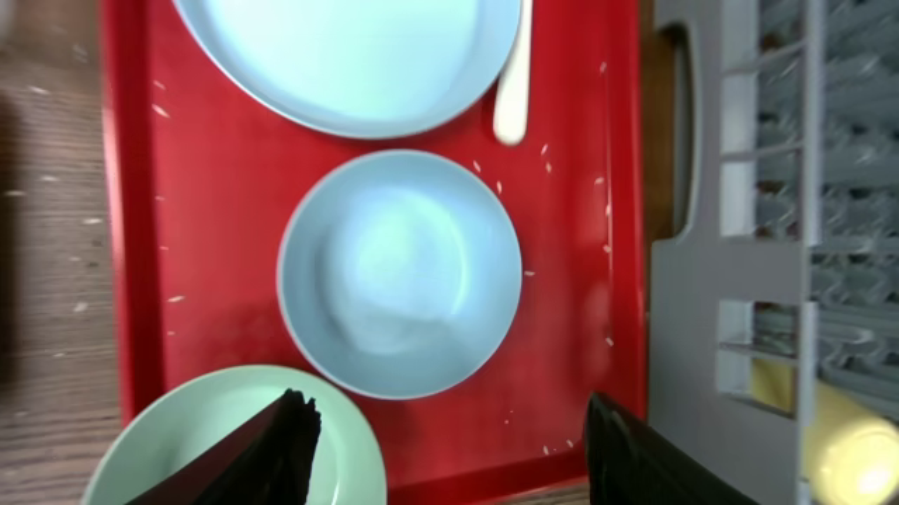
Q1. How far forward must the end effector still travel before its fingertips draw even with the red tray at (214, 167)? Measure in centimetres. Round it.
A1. 16 centimeters

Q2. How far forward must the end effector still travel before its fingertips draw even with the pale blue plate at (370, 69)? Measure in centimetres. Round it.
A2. 20 centimeters

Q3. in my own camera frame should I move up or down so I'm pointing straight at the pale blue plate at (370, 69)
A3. Up

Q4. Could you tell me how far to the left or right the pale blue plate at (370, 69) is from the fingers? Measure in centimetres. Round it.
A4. Left: 4 centimeters

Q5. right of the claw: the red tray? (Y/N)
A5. N

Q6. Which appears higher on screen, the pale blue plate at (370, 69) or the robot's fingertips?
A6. The pale blue plate at (370, 69)

